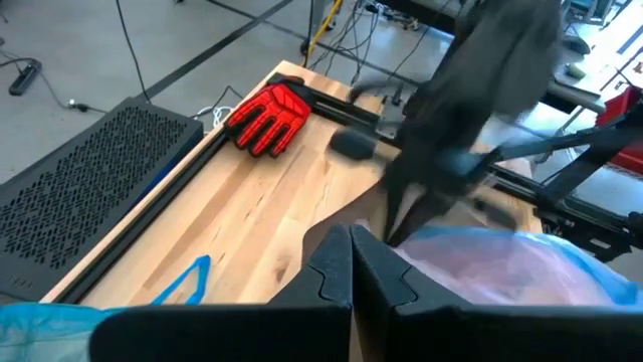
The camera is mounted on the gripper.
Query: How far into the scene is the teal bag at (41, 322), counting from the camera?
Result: ~277 millimeters
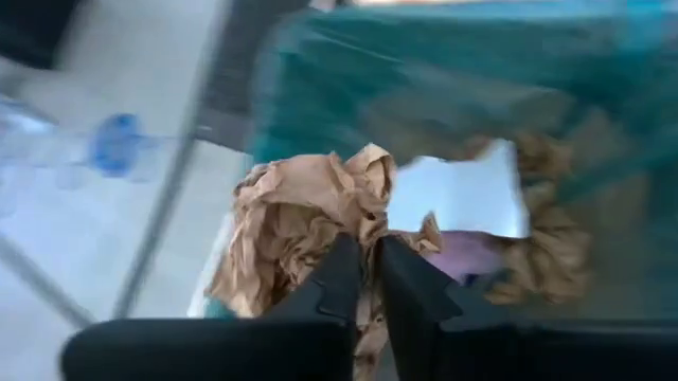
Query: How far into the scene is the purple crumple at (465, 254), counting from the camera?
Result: ~219 millimeters
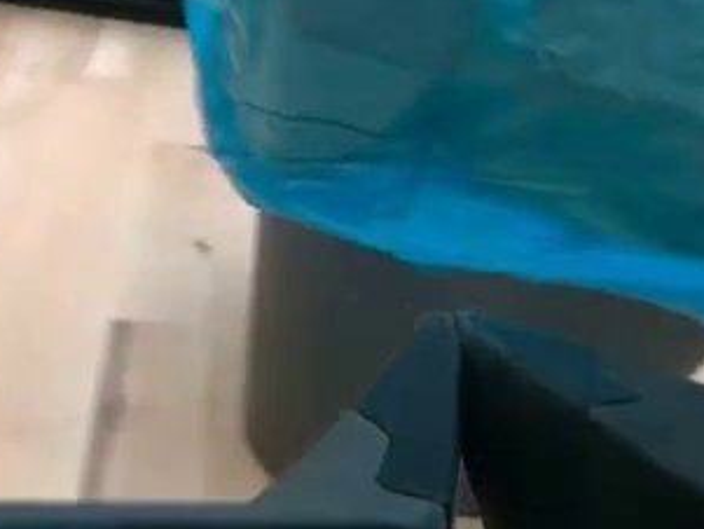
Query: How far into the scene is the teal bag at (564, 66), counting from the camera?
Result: ~155 millimeters
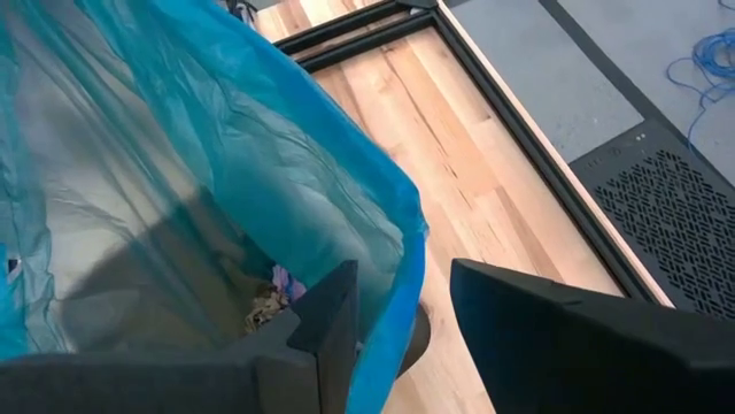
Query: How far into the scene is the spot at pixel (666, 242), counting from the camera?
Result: ~651 millimeters
